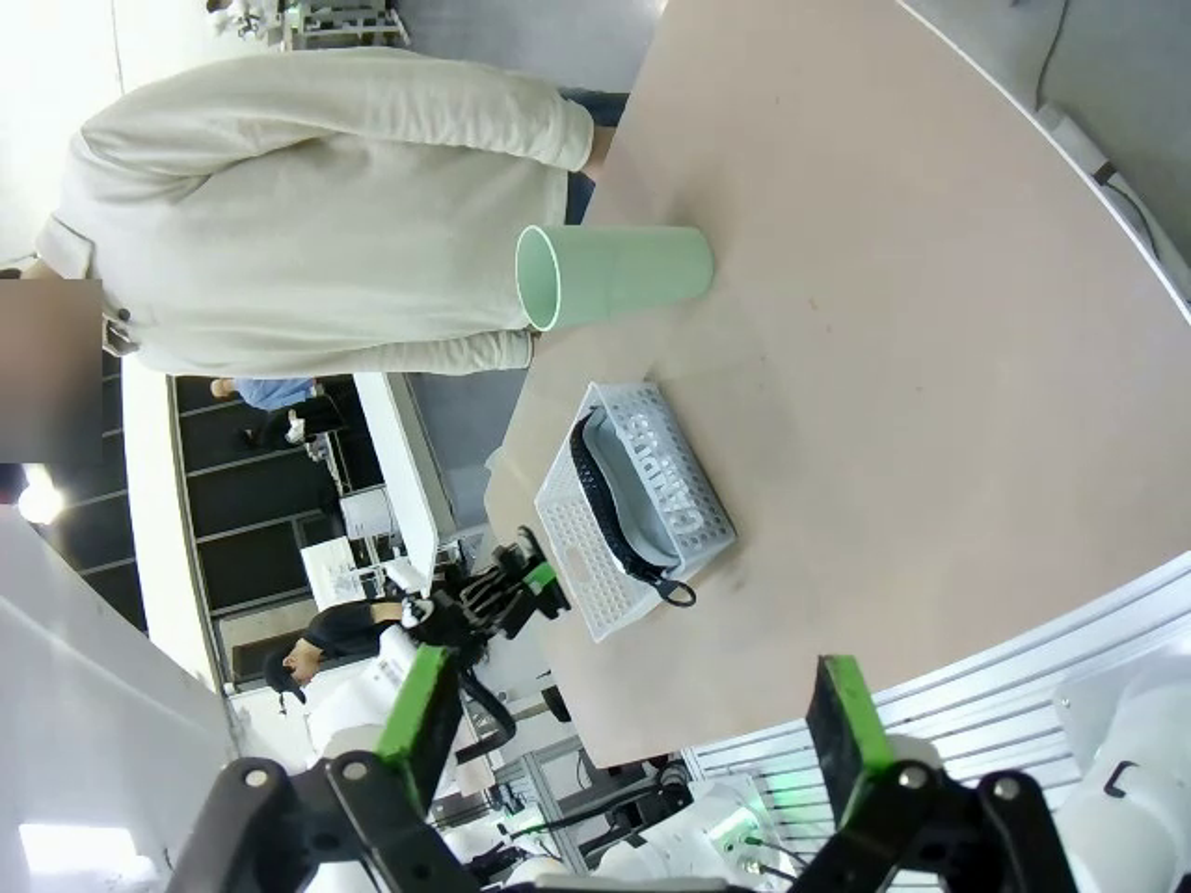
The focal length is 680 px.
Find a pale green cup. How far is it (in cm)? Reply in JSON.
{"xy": [581, 274], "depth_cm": 47.1}
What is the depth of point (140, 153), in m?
0.55
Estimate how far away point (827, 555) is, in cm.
51.5
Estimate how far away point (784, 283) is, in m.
0.49
